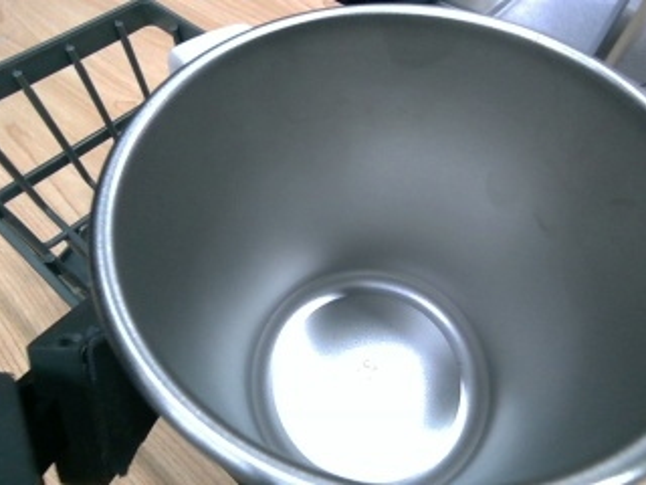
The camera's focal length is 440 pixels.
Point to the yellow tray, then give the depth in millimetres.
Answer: Can't see any yellow tray.
